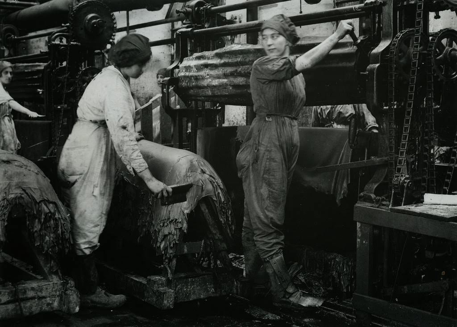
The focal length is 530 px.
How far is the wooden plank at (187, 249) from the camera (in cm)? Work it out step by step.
Endpoints: (176, 249), (202, 246)
Actual size ≈ 20.7 cm
Apparent size = sqrt((202 - 176)^2 + (249 - 246)^2) = 26 px
Distance from the camera = focal length * actual size / apparent size = 530 * 20.7 / 26 = 422.0 cm
